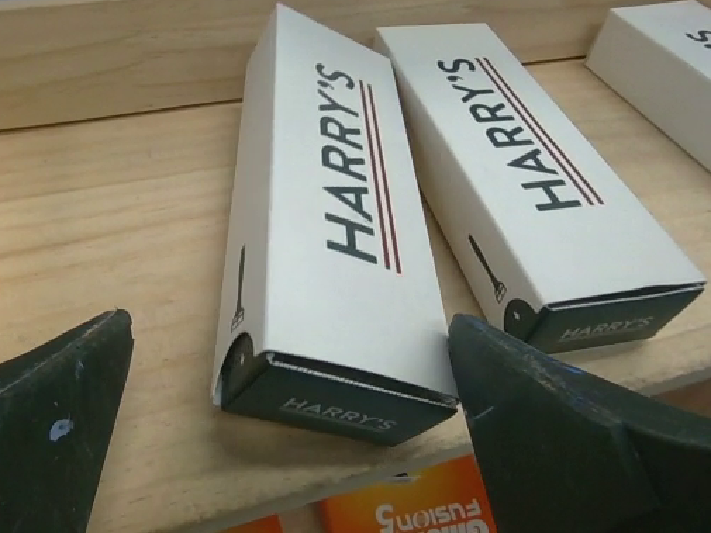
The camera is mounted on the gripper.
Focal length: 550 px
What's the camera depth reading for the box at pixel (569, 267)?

16.5 centimetres

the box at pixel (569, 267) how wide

6.7 centimetres

